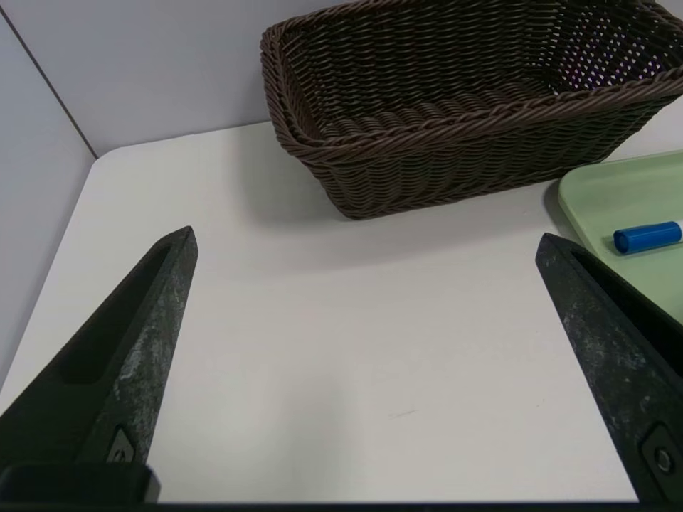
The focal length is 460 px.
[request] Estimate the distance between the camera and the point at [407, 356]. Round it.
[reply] 29 cm.
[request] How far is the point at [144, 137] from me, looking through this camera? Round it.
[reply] 49 cm.
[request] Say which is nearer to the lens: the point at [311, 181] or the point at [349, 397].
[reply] The point at [349, 397].
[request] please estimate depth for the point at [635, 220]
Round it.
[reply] 34 cm.
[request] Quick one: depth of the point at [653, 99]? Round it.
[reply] 29 cm.
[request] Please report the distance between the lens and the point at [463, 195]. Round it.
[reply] 38 cm.
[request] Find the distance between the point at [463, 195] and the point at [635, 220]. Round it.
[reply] 12 cm.
